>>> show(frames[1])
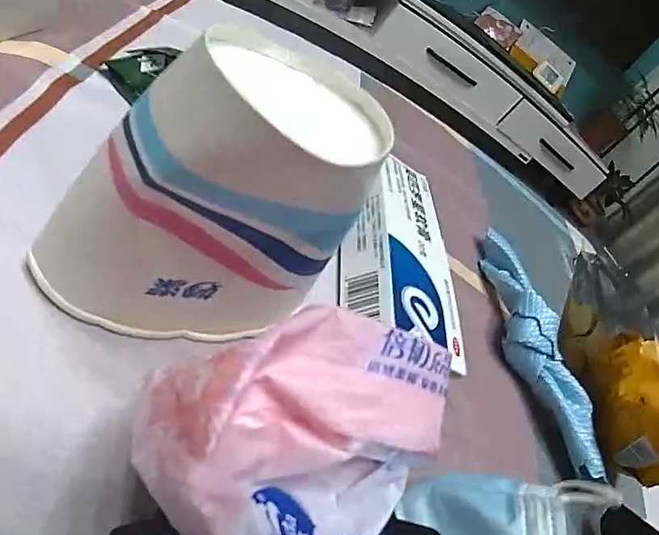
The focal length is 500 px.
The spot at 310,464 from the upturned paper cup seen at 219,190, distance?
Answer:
0.059 m.
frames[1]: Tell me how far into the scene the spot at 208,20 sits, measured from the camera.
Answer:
0.323 m.
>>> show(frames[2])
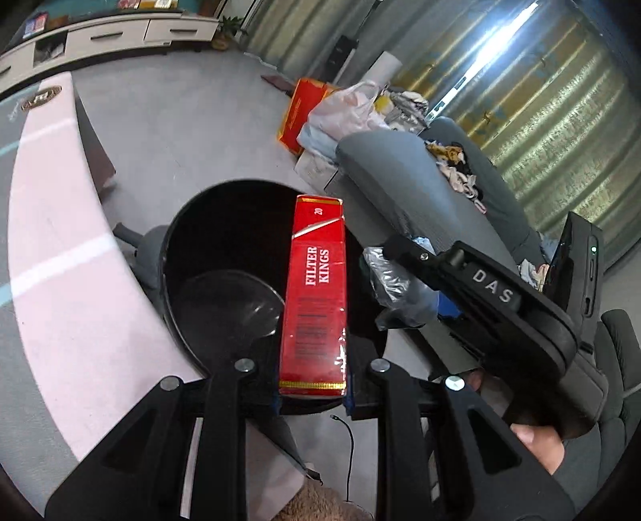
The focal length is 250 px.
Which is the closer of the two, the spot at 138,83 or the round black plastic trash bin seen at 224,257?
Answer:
The round black plastic trash bin seen at 224,257.
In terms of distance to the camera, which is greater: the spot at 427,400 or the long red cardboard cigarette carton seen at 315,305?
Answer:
The long red cardboard cigarette carton seen at 315,305.
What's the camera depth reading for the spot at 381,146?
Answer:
0.618 m.
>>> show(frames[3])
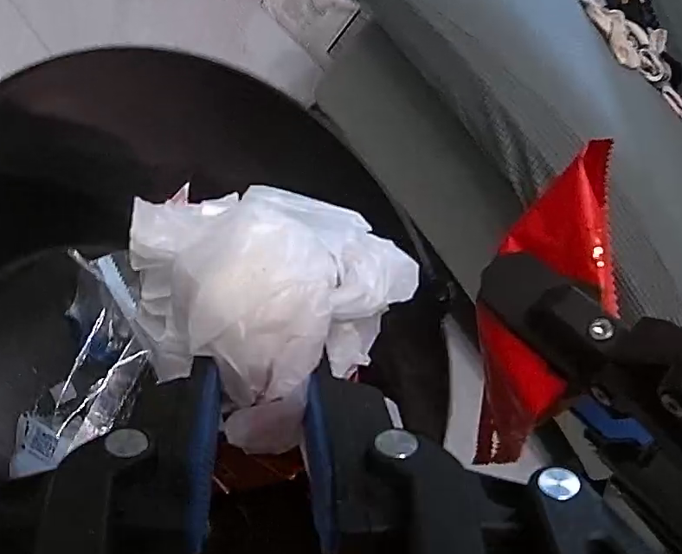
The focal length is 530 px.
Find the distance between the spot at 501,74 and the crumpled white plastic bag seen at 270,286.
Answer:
0.499 m.
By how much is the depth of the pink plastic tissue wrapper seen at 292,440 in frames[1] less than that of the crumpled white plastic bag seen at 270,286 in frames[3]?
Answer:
0.032 m.
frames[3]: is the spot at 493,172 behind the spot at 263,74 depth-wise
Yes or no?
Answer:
No.
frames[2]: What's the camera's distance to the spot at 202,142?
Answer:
0.852 m.
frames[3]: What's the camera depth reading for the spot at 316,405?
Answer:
0.097 m.
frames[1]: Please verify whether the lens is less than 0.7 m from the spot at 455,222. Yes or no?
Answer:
Yes.
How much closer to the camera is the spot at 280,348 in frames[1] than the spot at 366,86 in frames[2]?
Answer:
0.637 m.
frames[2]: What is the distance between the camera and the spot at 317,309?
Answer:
0.092 m.
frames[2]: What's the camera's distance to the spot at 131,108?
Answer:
0.741 m.
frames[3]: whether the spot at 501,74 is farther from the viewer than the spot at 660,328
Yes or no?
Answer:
Yes.
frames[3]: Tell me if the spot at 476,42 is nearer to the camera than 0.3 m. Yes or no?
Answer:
No.
